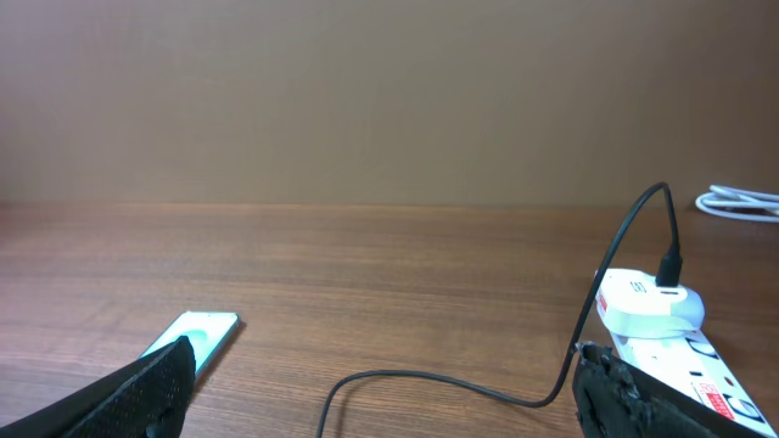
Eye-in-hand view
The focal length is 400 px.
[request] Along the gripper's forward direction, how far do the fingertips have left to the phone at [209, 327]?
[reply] Approx. 23.3 centimetres.
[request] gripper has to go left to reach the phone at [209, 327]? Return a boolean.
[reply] True
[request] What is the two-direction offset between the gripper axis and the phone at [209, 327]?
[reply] Left 17.4 centimetres and down 18.8 centimetres.
